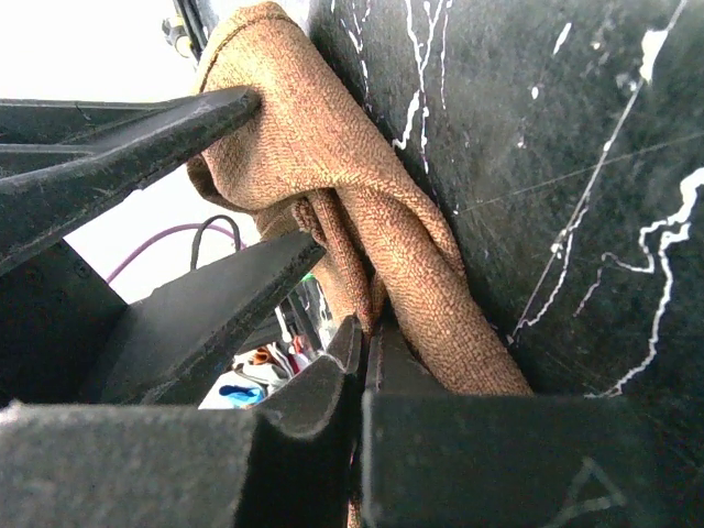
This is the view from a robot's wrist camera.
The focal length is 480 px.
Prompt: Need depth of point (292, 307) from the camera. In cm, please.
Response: Seen from the camera, point (292, 307) lies at a depth of 41.4 cm.

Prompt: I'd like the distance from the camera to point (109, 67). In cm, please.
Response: Seen from the camera, point (109, 67) lies at a depth of 51.9 cm.

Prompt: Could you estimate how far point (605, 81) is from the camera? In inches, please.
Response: From the lens, point (605, 81) is about 2.0 in away.

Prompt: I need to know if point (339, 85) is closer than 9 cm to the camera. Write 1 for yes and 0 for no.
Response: 0

